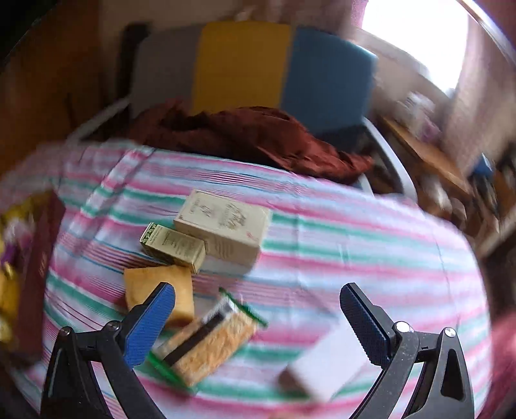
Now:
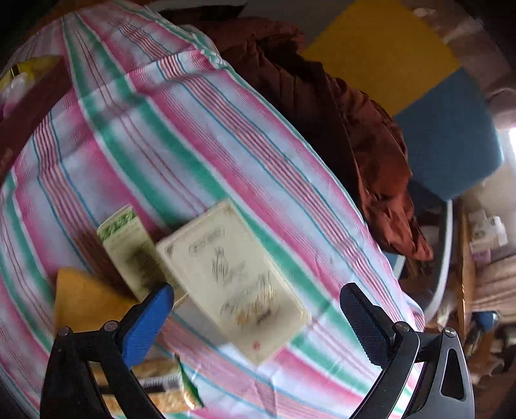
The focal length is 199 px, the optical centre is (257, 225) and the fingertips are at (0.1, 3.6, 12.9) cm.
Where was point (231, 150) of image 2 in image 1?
[186, 184]
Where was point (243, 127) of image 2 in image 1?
[185, 172]
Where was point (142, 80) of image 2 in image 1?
[113, 181]
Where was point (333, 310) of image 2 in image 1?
[303, 221]
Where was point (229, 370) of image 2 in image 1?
[266, 288]
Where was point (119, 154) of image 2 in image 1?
[128, 217]
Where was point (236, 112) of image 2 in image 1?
[177, 167]
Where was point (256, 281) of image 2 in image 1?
[226, 208]
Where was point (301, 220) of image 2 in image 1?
[245, 191]
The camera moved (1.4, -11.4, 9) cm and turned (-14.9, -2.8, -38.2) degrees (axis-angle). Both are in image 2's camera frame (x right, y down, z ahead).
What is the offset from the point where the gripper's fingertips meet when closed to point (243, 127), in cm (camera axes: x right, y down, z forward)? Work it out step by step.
In image 1: (185, 172)
Lens distortion: too large to triangulate
Depth by eye ≈ 18.8 cm
Right of the camera ≈ -1.5 cm
Down from the camera ≈ -10.2 cm
From the fingertips = (right, down, depth) - fingertips = (-1.5, -10.2, 18.8) - (0.1, 3.6, 12.9) = (-1.6, -13.8, 5.9) cm
If I closed now, would that point be between the fingertips? no
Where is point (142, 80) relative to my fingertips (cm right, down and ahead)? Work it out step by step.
In image 1: (113, 181)
Lens distortion: too large to triangulate
Depth by eye ≈ 16.0 cm
Right of the camera ≈ -13.8 cm
Down from the camera ≈ -17.6 cm
From the fingertips = (right, down, depth) - fingertips = (-13.8, -17.6, 16.0) - (0.1, 3.6, 12.9) = (-13.9, -21.2, 3.1) cm
If I closed now, would that point be between the fingertips? no
